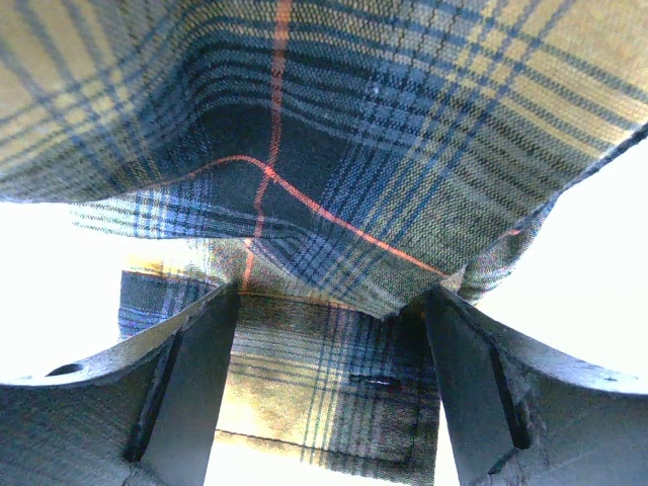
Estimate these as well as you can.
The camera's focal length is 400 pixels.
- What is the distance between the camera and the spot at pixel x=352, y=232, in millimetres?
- Maybe 97 millimetres.
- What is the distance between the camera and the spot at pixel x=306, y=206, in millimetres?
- Maybe 95 millimetres.
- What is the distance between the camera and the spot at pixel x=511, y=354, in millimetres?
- Maybe 81 millimetres.
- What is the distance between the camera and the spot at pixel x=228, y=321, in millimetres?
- Maybe 134 millimetres.
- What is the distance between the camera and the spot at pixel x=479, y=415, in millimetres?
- Maybe 95 millimetres.
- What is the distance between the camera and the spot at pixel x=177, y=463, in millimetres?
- Maybe 93 millimetres.
